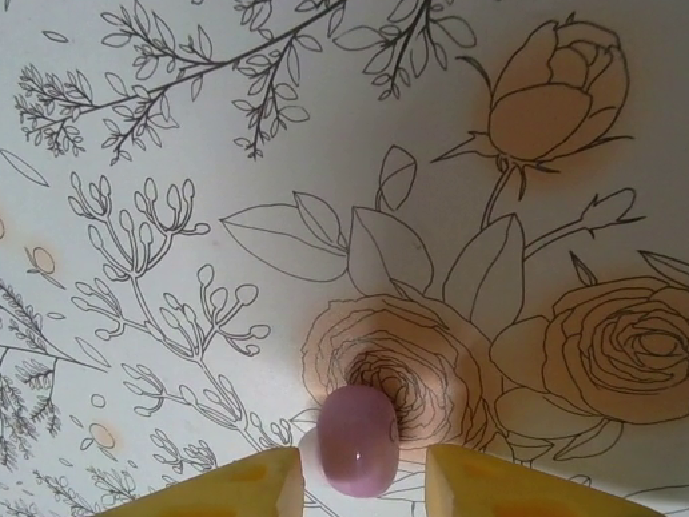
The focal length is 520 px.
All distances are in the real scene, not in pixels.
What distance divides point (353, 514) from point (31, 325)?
98 mm

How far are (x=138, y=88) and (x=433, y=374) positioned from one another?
0.242 feet

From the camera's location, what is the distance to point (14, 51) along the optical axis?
0.10 meters

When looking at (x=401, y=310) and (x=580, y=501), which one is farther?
(x=401, y=310)

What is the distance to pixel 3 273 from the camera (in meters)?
0.14

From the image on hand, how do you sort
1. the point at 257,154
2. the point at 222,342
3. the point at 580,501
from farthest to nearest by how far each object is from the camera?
1. the point at 222,342
2. the point at 257,154
3. the point at 580,501

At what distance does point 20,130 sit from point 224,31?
58 millimetres

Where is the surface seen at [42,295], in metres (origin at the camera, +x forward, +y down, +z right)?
(0.133, 0.010, -0.077)

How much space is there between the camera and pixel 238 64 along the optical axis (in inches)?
3.35

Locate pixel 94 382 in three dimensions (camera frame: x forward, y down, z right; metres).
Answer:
(0.139, 0.033, -0.067)

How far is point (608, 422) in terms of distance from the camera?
0.08m

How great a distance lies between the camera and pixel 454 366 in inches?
3.57

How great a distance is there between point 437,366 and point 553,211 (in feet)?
0.11

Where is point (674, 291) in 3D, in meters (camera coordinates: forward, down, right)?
(0.071, 0.005, 0.046)

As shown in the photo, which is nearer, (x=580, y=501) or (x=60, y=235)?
(x=580, y=501)

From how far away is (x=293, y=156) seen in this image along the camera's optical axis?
0.287 ft

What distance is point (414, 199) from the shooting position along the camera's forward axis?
82mm

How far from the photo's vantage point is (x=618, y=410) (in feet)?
0.27

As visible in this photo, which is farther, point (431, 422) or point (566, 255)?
point (431, 422)

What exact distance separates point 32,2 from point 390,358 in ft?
0.30

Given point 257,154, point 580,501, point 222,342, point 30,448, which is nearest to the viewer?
point 580,501

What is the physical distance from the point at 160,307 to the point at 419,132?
0.07 m

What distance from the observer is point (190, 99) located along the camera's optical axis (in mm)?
91
